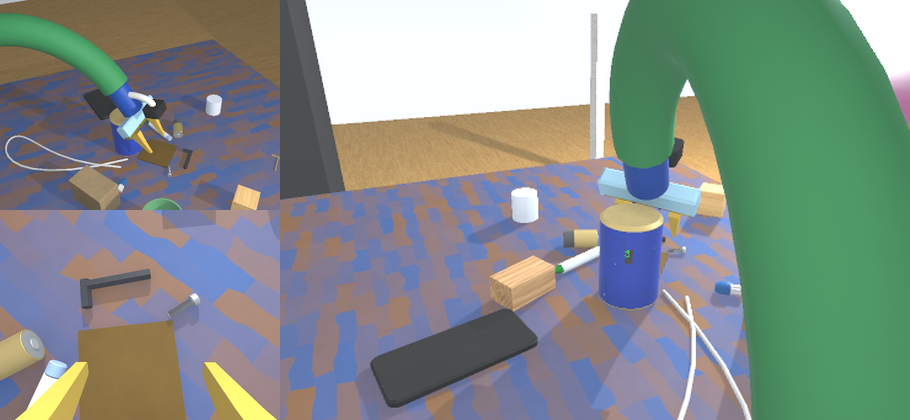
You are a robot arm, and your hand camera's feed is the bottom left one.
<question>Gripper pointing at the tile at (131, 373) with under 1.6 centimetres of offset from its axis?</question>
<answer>nope</answer>
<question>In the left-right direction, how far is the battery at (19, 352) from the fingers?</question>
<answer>left: 87 millimetres</answer>
